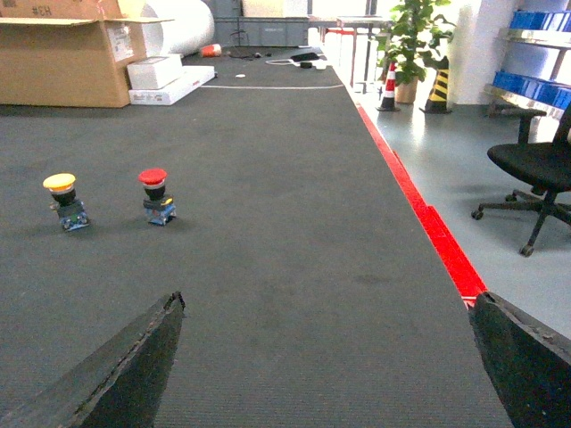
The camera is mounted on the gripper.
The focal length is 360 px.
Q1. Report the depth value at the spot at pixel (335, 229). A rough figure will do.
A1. That's 54 cm.

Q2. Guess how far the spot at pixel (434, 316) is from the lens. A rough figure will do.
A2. The camera is 39 cm from the spot at pixel (434, 316).

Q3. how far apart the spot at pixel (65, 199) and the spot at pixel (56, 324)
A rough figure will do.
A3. About 20 cm, straight-line.

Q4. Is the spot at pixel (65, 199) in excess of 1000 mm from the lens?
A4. No.

